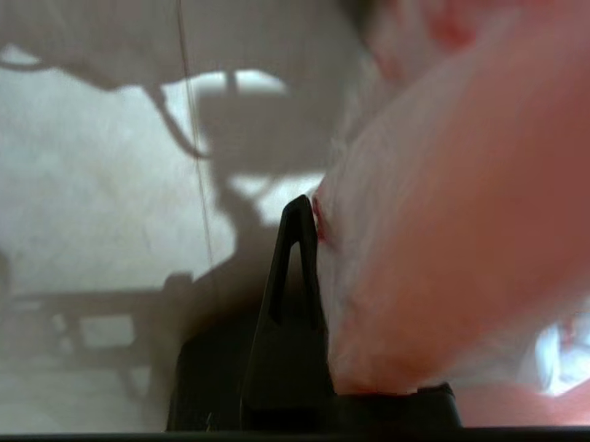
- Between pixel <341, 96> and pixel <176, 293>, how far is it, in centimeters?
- 31.6 centimeters
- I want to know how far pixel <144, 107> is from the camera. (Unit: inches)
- 13.5 inches
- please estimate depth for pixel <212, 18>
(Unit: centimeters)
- 30.5 centimeters
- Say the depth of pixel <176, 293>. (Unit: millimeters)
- 506 millimeters
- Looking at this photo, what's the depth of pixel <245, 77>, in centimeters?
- 33.6 centimeters
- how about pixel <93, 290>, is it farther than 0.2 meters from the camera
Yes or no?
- yes
